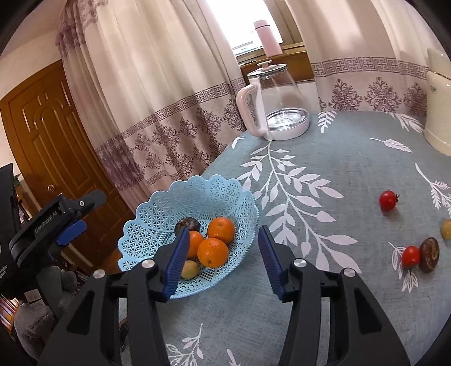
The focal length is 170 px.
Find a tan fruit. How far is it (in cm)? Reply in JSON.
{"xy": [190, 271], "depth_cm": 20.2}
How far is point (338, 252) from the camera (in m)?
0.166
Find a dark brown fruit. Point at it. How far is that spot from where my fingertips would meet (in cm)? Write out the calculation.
Where the fingertips would meet: pixel (225, 233), depth: about 12.9 cm
Dark brown fruit: pixel (190, 223), depth: about 26.5 cm
Ahead = object depth - fingertip depth = 26.5 - 12.9 = 13.6 cm
Right of the fingertips: about -5.4 cm
Down from the fingertips: about 2.2 cm
Straight-line distance = sqrt(ahead^2 + right^2 + down^2) = sqrt(13.6^2 + (-5.4)^2 + 2.2^2) = 14.8 cm
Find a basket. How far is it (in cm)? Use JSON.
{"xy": [204, 200], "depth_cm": 31.1}
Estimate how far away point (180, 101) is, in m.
0.684
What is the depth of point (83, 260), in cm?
121.6
